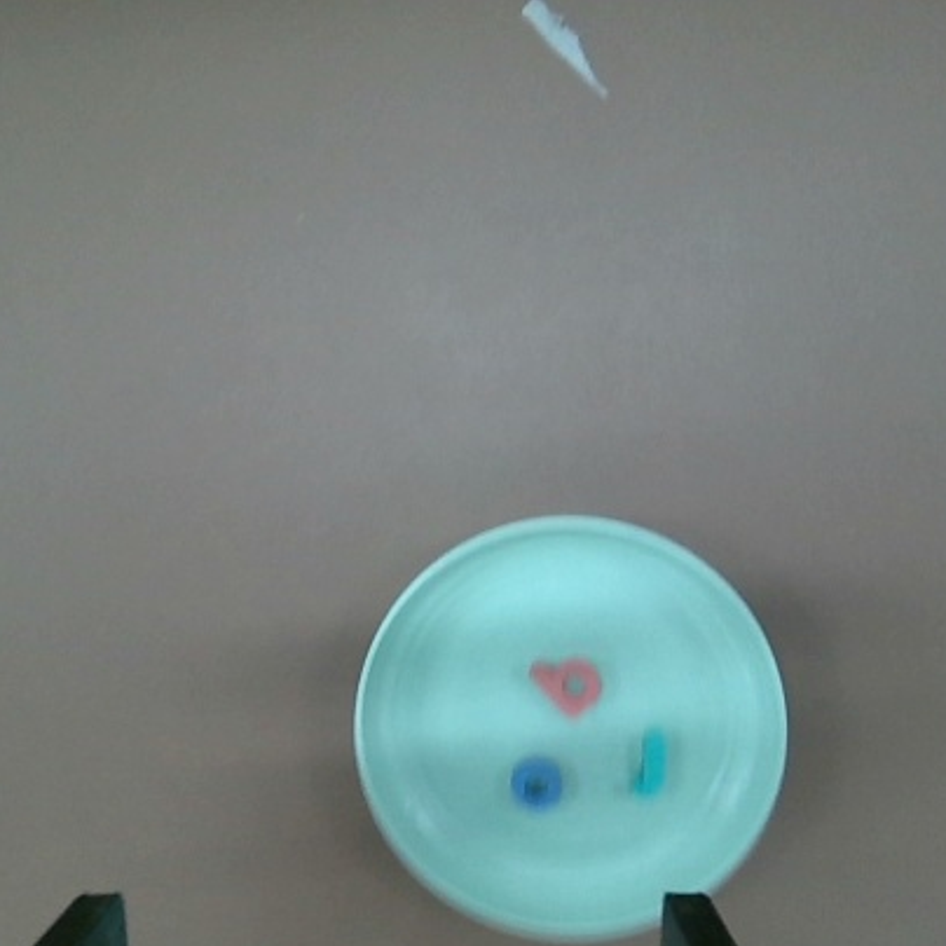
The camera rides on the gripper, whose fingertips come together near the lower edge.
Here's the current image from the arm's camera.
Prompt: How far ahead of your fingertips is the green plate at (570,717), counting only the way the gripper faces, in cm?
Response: approximately 27.0 centimeters

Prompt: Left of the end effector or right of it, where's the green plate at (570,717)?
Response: right

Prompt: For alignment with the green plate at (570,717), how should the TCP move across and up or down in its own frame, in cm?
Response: 6.5 centimeters to the right and 3.2 centimeters down

